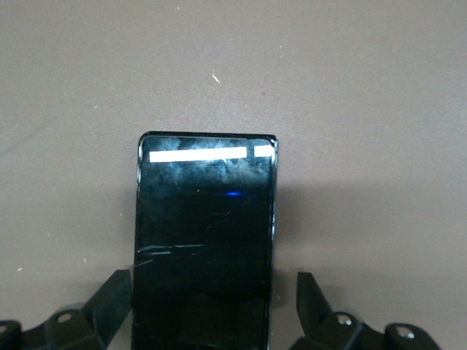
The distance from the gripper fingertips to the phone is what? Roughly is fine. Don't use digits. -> Four centimetres.
